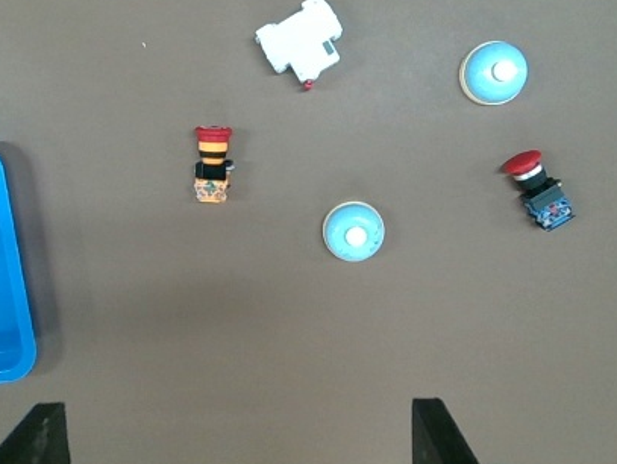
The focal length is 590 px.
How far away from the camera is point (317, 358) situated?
0.656m

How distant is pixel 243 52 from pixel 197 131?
0.096 m

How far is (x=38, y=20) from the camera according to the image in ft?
1.929

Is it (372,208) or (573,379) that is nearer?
(372,208)

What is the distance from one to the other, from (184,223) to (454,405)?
0.357m

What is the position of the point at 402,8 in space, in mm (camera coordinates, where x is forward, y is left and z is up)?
(590, -95, 228)

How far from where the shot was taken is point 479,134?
613 millimetres

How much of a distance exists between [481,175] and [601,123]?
0.132 m

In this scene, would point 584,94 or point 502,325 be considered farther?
point 502,325

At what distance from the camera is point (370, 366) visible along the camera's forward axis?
2.157ft

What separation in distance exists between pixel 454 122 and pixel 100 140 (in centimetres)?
37.3

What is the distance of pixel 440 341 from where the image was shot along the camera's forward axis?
0.653m

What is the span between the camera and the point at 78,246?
63.1 centimetres

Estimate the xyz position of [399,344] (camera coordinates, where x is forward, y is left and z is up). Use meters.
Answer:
(0.653, -0.098, -0.122)

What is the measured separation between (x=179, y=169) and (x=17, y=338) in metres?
0.268

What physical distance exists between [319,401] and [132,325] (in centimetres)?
22.3

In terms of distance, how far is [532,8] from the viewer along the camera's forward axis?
0.590 metres

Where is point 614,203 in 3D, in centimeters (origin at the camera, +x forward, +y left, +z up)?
(62.6, -31.9, 3.0)

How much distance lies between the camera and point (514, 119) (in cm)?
61.0

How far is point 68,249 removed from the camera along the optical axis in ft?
2.074

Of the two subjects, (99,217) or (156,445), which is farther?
(156,445)
